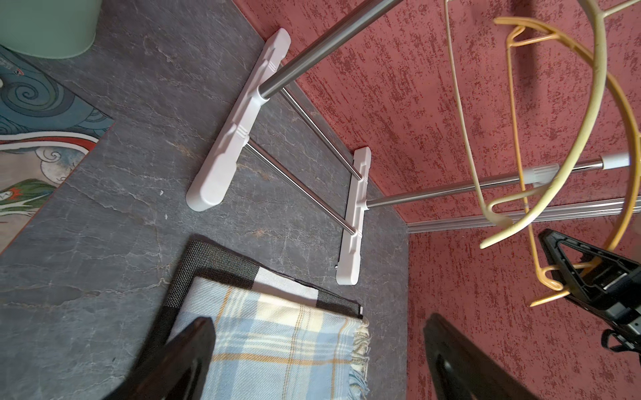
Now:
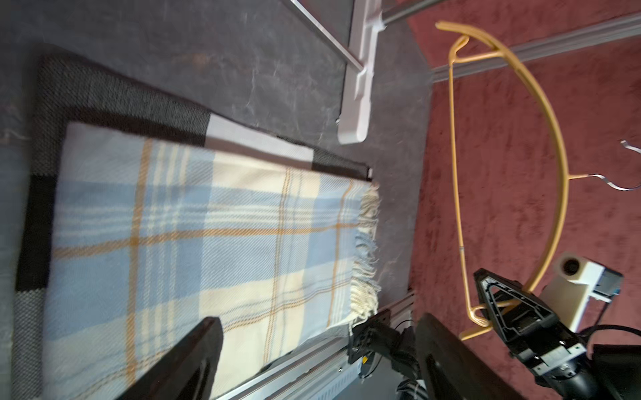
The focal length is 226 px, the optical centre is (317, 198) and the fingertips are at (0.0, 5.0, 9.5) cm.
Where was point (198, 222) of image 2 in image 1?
[239, 346]
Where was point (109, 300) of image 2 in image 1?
out of view
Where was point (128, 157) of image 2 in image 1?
[218, 298]
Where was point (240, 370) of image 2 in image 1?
out of view
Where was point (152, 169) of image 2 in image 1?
[226, 306]
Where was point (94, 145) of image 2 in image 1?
[205, 291]
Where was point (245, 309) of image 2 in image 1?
out of view
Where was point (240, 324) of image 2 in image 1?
out of view
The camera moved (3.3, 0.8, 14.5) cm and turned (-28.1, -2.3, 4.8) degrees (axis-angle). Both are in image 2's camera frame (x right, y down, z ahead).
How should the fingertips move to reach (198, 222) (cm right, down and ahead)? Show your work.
Match in image 1: (239, 346)
Lens distortion: small
Corrected for the turn = (239, 346) rotated by (28.1, 2.3, -4.8) degrees = (267, 222)
Disparity in x = 267 - 198 = 69 px
Pixels from centre = 267 - 317 = -50 px
Depth = (focal length · move right - pixels from centre · move ahead) / disparity = (226 · 3.3 - (-50) · 14.5) / 69 = (745.8 - (-725)) / 69 = 1470.8 / 69 = 21.3 cm
Right of the camera ≈ -11.3 cm
Down from the camera ≈ 2.1 cm
Offset = (right, down, depth) - fingertips = (-11.3, 2.1, 21.3) - (0.0, 5.0, 9.5) = (-11.3, -2.9, 11.8) cm
If I closed now, would that point be between the fingertips? no
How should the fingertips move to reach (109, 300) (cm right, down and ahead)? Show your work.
Match in image 1: out of view, so can't triangulate
Depth ≈ 17.7 cm
Right of the camera ≈ -16.4 cm
Down from the camera ≈ 7.5 cm
Offset = (right, down, depth) - fingertips = (-16.4, 7.5, 17.7) - (0.0, 5.0, 9.5) = (-16.4, 2.5, 8.2) cm
If I closed now, would that point be between the fingertips? no
